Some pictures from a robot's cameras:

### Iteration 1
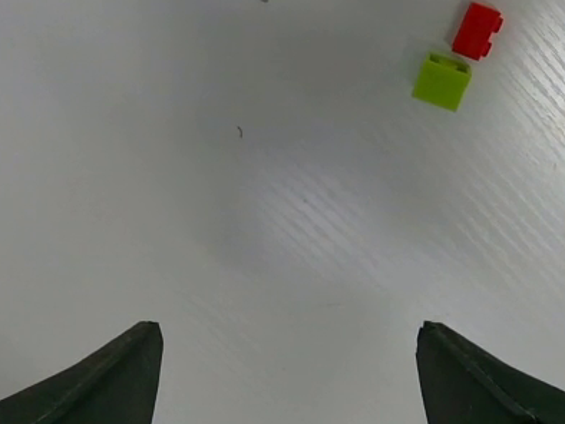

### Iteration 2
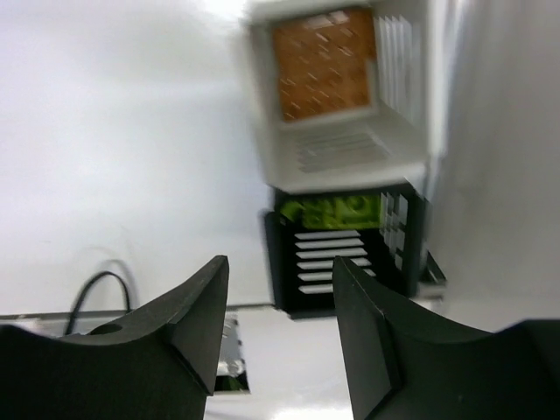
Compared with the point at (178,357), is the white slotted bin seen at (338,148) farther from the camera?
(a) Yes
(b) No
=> (a)
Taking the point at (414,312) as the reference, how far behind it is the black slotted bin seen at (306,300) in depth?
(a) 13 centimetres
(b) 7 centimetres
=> (a)
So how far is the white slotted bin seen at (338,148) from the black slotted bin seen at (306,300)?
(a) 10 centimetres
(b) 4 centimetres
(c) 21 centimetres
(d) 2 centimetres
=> (a)
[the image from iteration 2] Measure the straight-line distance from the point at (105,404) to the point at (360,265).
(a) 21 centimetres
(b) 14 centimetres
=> (a)
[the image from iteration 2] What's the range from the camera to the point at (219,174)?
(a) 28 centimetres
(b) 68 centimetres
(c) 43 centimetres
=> (a)
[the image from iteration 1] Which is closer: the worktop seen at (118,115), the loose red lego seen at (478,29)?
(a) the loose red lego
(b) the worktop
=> (a)
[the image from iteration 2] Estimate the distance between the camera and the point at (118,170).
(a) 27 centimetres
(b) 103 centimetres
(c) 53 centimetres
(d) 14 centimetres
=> (a)
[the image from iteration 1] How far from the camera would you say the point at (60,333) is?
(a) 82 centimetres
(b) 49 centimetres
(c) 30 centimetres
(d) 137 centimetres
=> (c)
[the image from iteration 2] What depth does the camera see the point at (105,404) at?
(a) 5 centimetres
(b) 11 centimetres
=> (a)
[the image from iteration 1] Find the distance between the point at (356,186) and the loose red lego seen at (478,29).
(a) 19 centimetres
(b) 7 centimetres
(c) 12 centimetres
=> (b)
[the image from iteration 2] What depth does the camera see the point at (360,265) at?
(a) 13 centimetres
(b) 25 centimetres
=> (b)
